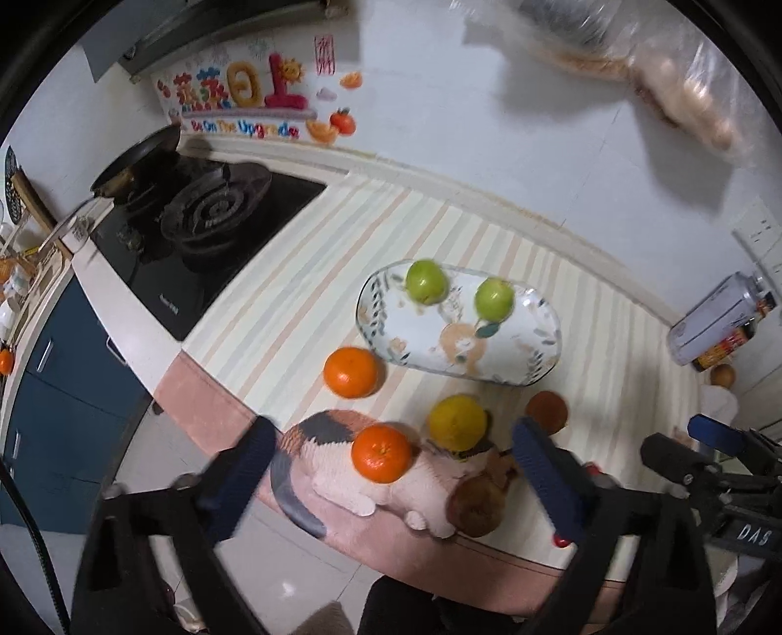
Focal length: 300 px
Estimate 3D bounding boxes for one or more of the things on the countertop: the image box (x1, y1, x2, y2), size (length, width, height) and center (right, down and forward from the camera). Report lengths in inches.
orange fruit: [323, 347, 379, 399], [2.2, 2.1, 1.9], [-1.7, 2.7, 13.2] in

